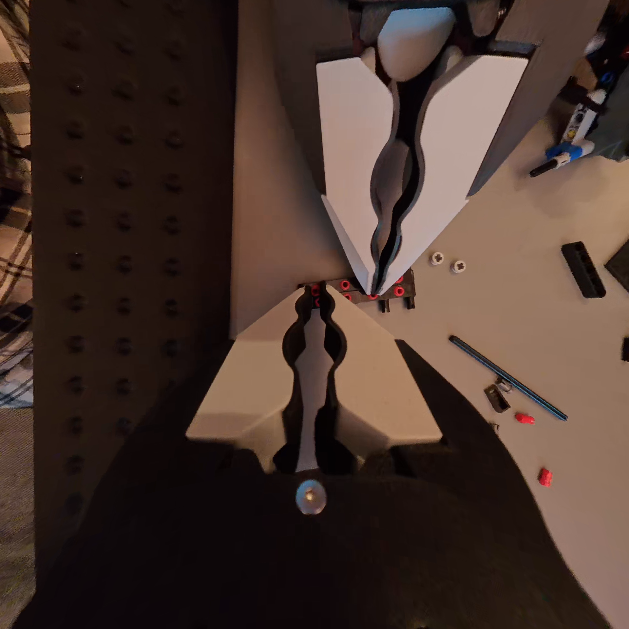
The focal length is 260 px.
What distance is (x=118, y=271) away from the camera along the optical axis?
0.137 meters

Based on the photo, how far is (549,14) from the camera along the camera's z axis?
0.230 feet

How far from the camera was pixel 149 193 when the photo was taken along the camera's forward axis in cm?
13.7

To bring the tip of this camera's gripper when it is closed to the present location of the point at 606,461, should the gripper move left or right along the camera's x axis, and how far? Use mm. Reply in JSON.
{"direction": "right", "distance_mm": 200}

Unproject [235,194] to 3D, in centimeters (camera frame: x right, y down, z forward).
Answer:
(-4.8, -7.2, 15.9)

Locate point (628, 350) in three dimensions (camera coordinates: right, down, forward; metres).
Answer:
(0.207, 0.024, 0.174)

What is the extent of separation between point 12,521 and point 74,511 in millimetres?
1231

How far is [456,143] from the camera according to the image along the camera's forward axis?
0.092 m

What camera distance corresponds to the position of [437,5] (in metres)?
0.074

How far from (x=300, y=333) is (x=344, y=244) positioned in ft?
0.171

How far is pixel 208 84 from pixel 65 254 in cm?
11.5

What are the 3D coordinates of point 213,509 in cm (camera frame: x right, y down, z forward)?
(-1.8, 3.5, 4.7)

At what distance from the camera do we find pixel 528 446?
17.7 centimetres

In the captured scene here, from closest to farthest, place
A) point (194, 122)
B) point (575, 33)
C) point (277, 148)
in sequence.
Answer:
point (575, 33)
point (194, 122)
point (277, 148)

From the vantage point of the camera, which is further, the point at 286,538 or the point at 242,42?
the point at 242,42

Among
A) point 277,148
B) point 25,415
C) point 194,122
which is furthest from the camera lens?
point 25,415

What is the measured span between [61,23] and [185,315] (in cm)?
15.3

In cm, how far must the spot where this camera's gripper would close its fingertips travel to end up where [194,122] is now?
10.7

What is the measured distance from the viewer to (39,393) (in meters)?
0.138

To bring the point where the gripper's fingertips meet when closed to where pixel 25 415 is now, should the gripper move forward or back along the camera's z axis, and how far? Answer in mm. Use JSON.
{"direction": "forward", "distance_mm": 675}

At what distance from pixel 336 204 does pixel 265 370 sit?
75 millimetres

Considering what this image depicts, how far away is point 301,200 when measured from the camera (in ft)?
0.529

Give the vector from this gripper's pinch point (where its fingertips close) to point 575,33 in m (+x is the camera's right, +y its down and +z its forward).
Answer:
(0.070, -0.062, -0.081)

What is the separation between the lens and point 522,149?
0.550ft

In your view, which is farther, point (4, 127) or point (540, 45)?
point (4, 127)

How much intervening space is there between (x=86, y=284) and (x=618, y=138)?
29.7 cm

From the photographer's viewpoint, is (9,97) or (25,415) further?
(25,415)
